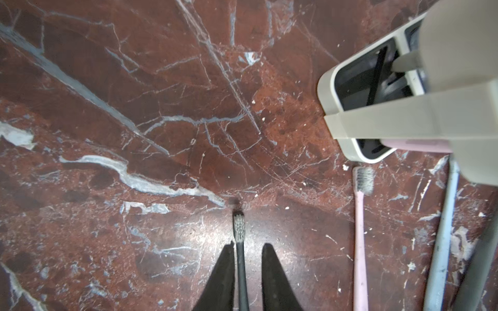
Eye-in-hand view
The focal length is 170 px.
[request] In the wrist camera image, what side-to-side and up-down translation aligns the tool tip with the toothbrush at pixel x=362, y=173? (in cm)
[reply] Right: 10.0 cm, then up: 0.6 cm.
